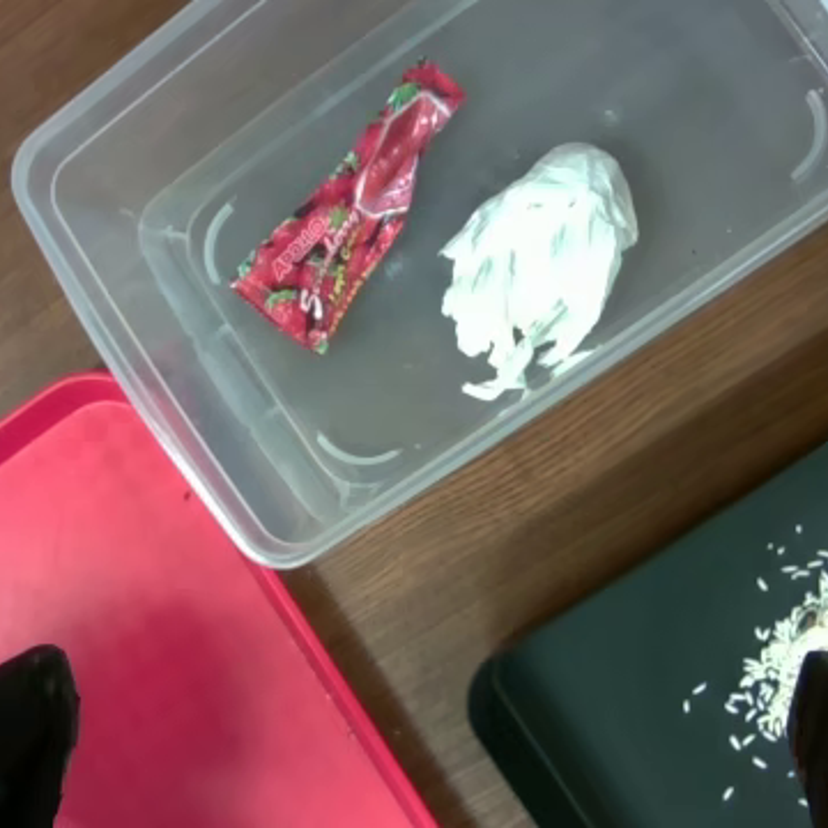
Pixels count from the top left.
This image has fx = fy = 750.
Q1. On the wrist camera, does the arm need to shift up or down to be pointed dead at the black tray @ x=610, y=760? Tell me briefly.
A1. Camera frame says down.

Q2. Is the small red printed wrapper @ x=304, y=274 sitting left or right of the fingertips? Tell me briefly.
A2. Left!

Q3. From the fingertips, how would one move along the gripper's axes to arrive at the white scrap @ x=543, y=240? Tell me briefly.
A3. Shift 45 millimeters right, 6 millimeters up and 246 millimeters forward.

